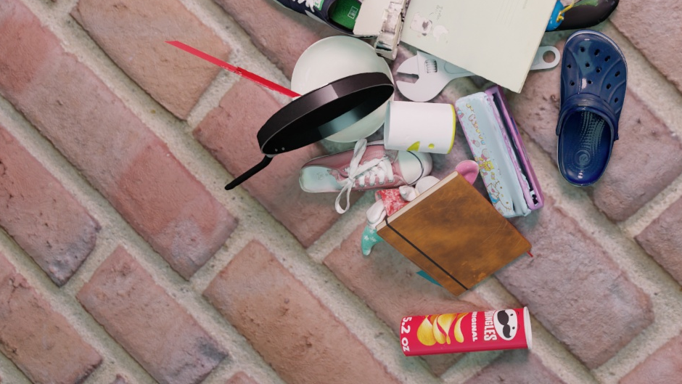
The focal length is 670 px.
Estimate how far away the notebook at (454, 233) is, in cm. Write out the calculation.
Opposite edges: (414, 199), (492, 274)
Actual span across the line of sight ≈ 17.8 cm
Span in the image = √((492 - 414)² + (274 - 199)²) = 108 px
Depth = focal length × actual span / span in the image = 670 × 17.8 / 108 = 110.4 cm
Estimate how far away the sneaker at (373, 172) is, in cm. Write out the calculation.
Opposite edges: (299, 181), (431, 159)
Actual span across the line of sight ≈ 22.9 cm
Span in the image = √((431 - 299)² + (181 - 159)²) = 134 px
Depth = focal length × actual span / span in the image = 670 × 22.9 / 134 = 114.5 cm
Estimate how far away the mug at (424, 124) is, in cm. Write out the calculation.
Opposite edges: (383, 127), (455, 127)
Actual span across the line of sight ≈ 11.8 cm
Span in the image = 455 - 383 = 72 px
Depth = focal length × actual span / span in the image = 670 × 11.8 / 72 = 109.8 cm
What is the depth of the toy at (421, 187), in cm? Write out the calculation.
Opposite edges: (366, 216), (477, 164)
Actual span across the line of sight ≈ 20.3 cm
Span in the image = √((477 - 366)² + (216 - 164)²) = 123 px
Depth = focal length × actual span / span in the image = 670 × 20.3 / 123 = 110.6 cm
